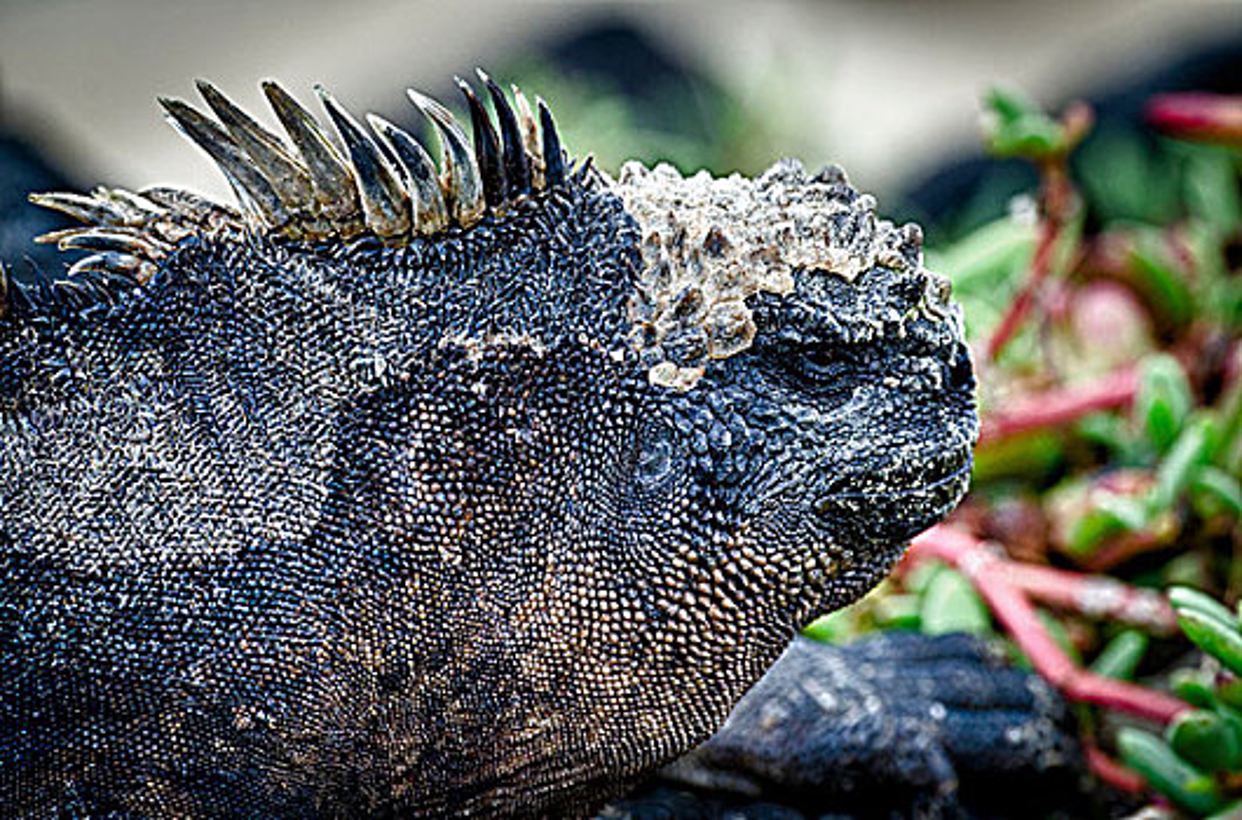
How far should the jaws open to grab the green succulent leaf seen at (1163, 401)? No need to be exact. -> About 1 cm.
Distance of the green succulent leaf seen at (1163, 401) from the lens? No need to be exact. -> About 44 cm.
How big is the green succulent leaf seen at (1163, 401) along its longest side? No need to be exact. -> About 2 cm.
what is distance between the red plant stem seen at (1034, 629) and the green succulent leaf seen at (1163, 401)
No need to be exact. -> About 5 cm.
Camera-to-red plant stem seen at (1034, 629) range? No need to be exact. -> About 43 cm.
